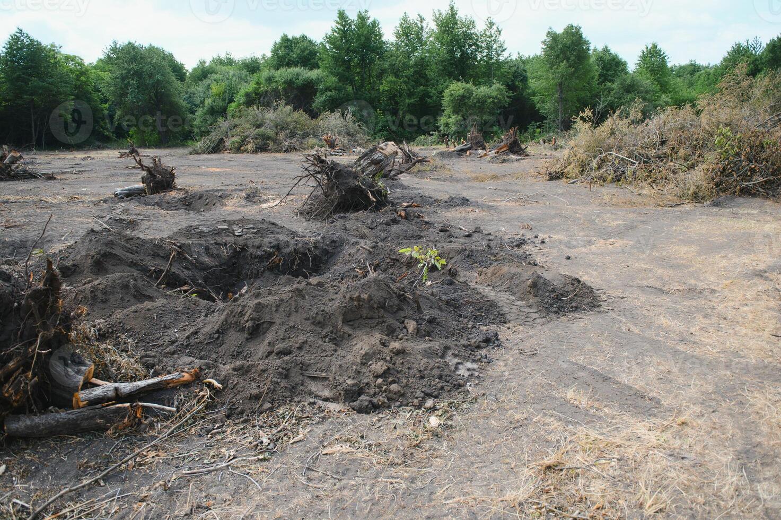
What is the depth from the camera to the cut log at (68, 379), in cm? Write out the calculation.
Edges: (71, 344), (71, 406)
Actual size parallel to the image plane ≈ 35.8 cm
Apparent size = 406 − 344 = 62 px
Focal length ≈ 510 px
Depth = focal length × actual size ÷ apparent size = 510 × 35.8 ÷ 62 = 294.5 cm
